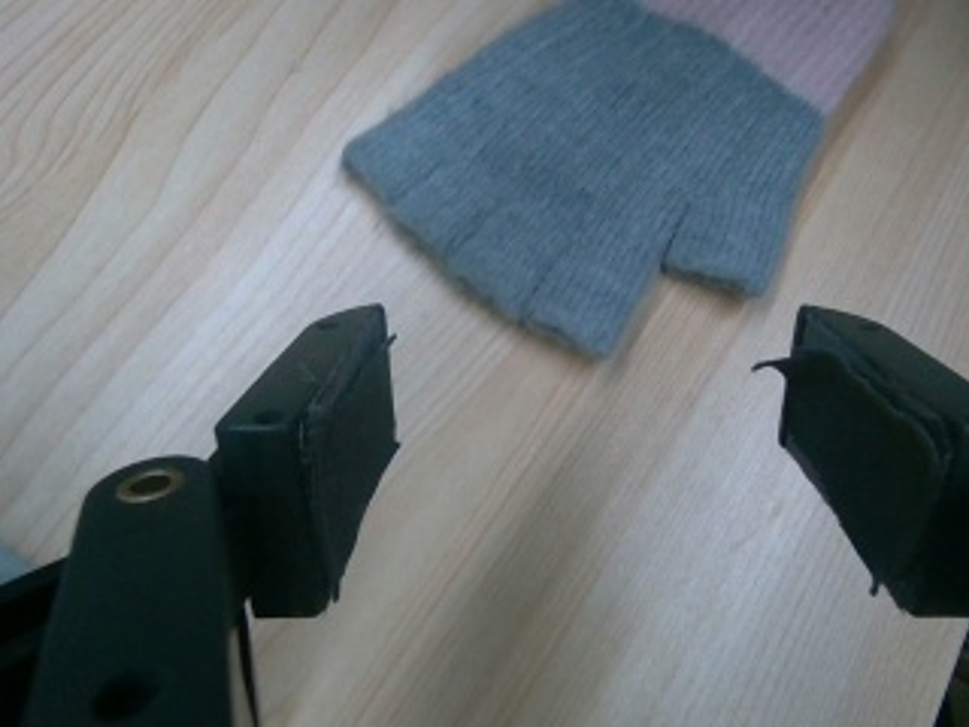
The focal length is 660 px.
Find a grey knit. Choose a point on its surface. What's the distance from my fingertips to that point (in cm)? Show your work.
Where the fingertips would meet: at (574, 335), depth ≈ 10.8 cm
Grey knit: at (595, 159), depth ≈ 18.3 cm
Forward = object depth - fingertip depth = 18.3 - 10.8 = 7.5 cm
Right of the fingertips ≈ 0.9 cm
Down from the fingertips ≈ -5.2 cm
Total distance = √(forward² + right² + down²) = √(7.5² + 0.9² + (-5.2)²) = 9.2 cm
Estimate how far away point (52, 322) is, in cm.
16.2
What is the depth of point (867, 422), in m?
0.08
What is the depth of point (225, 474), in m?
0.07
